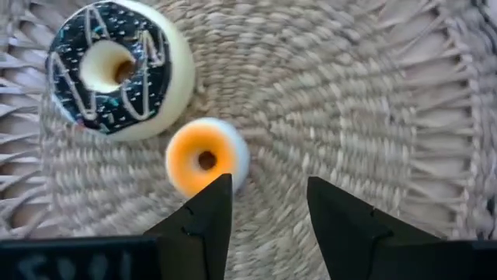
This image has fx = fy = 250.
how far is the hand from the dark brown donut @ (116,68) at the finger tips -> 11.9 centimeters
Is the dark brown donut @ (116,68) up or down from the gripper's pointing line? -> up
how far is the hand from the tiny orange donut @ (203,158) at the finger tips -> 5.9 centimeters
